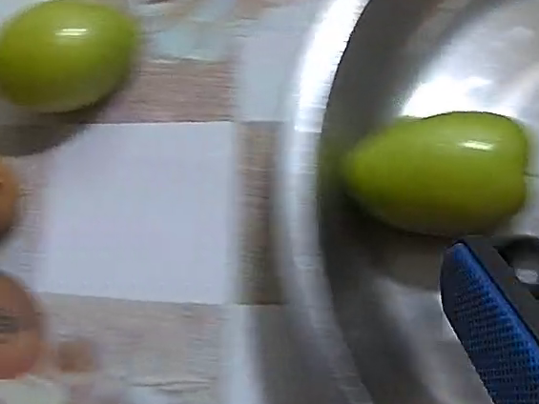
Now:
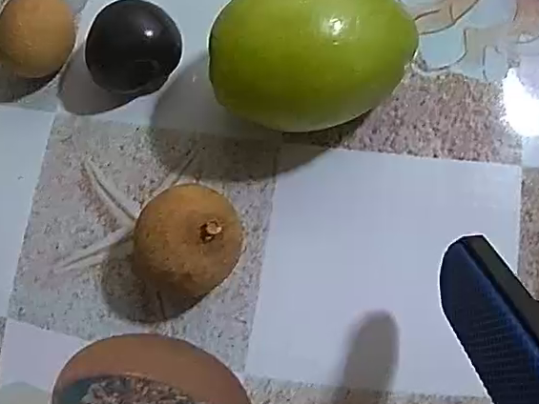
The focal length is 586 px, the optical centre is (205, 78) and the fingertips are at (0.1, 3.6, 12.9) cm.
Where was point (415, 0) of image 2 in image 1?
[155, 8]
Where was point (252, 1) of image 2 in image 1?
[17, 22]
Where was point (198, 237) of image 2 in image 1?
out of view
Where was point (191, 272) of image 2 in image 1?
out of view
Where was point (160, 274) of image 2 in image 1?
out of view
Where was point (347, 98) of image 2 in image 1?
[81, 83]
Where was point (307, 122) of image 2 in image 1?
[60, 104]
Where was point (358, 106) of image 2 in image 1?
[96, 88]
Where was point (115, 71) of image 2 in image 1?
out of view
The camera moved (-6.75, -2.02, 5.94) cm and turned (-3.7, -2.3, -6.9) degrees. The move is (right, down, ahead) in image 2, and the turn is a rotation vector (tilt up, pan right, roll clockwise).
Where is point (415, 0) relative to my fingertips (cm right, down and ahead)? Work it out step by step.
Match in image 1: (155, 8)
Lens distortion: noticeable, but triangulation still works here
Corrected for the turn = (155, 8) rotated by (3.7, 2.3, 6.9) degrees = (189, -35)
Shift in x = 189 − 415 = -226 px
Pixels from centre = 189 − 205 = -16 px
Depth = (focal length × move right − pixels from centre × move ahead) / shift = (586 × (-6.75) − (-16) × 5.94) / (-226) = (-3955.5 − (-95.04)) / (-226) = -3860.46 / (-226) = 17.1 cm
Right of the camera ≈ 6.5 cm
Down from the camera ≈ -2.4 cm
Offset = (right, down, depth) − fingertips = (6.5, -2.4, 17.1) − (0.1, 3.6, 12.9) = (6.4, -6.0, 4.2) cm
Between the fingers? no
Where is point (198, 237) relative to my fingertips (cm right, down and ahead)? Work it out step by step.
Match in image 1: out of view, so can't triangulate
Estimated depth ≈ 12.7 cm
Right of the camera = (x − centre x) × depth / focal length = (198 − 205) × 12.7 / 586 = -0.2 cm
Down from the camera = (y − centre y) × depth / focal length = (237 − 78) × 12.7 / 586 = 3.4 cm
Offset = (right, down, depth) − fingertips = (-0.2, 3.4, 12.7) − (0.1, 3.6, 12.9) = (-0.3, -0.2, -0.2) cm
Between the fingers? yes
